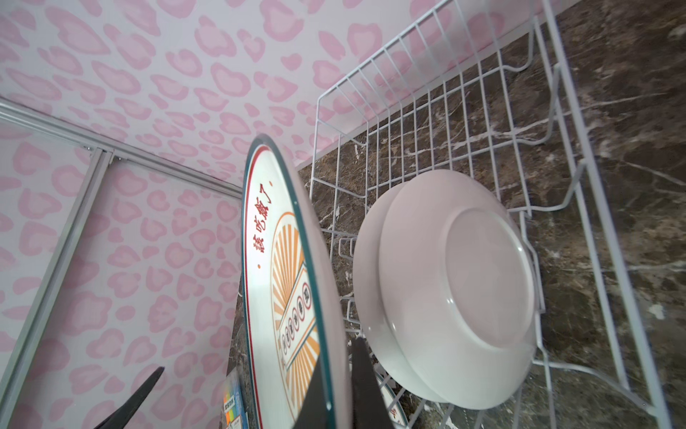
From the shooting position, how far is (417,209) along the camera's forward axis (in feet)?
0.667

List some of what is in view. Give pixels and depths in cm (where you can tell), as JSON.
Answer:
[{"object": "sunburst plate", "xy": [282, 290], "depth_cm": 17.2}, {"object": "wire dish rack", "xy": [427, 111]}]

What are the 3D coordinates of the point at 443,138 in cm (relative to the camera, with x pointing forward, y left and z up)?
(38.5, -16.5, 11.4)

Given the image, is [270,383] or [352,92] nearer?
[270,383]

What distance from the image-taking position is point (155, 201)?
69.4 cm

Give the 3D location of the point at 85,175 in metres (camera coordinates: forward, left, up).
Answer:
(0.583, 0.622, 0.090)

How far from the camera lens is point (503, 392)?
0.194 meters

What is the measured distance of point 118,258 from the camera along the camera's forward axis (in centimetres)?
61.2

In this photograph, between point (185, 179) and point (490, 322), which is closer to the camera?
point (490, 322)

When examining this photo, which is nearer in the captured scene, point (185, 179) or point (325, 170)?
point (325, 170)

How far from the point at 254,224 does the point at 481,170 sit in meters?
0.304

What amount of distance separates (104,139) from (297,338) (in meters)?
0.784

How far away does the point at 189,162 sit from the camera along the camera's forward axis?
72.3 cm

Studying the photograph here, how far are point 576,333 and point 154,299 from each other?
846mm

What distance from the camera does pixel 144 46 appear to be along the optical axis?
41.4 centimetres

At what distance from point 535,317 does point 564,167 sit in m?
0.167

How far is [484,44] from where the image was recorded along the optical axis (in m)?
0.380

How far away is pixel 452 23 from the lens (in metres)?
0.361
